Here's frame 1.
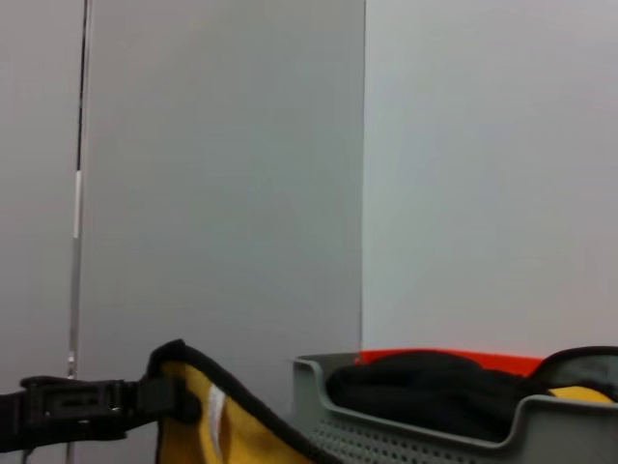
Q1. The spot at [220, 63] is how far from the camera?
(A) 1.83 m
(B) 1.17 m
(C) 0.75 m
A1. C

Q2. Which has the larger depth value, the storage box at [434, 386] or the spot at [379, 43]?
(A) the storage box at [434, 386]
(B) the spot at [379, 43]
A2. B

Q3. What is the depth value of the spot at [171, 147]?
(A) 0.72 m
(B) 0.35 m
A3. A

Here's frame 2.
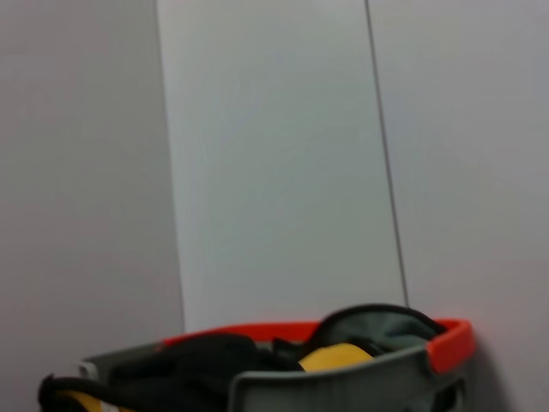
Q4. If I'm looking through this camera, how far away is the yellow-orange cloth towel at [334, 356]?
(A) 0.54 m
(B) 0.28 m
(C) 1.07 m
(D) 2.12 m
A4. A

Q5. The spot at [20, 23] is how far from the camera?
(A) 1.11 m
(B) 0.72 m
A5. B

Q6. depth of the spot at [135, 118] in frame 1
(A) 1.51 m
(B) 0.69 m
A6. B

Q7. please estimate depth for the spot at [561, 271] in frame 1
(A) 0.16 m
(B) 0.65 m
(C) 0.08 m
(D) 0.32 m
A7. B

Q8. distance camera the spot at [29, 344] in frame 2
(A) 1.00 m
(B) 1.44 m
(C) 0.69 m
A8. C

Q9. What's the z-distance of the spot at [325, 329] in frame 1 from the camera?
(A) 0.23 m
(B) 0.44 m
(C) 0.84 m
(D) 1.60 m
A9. C

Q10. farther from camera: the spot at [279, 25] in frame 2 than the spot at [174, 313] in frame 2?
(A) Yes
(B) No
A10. B

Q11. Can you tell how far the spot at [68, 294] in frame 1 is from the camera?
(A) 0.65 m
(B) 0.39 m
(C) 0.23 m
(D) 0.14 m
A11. A

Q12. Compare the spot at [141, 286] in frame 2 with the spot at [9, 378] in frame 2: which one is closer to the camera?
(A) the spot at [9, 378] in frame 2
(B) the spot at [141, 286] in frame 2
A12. A

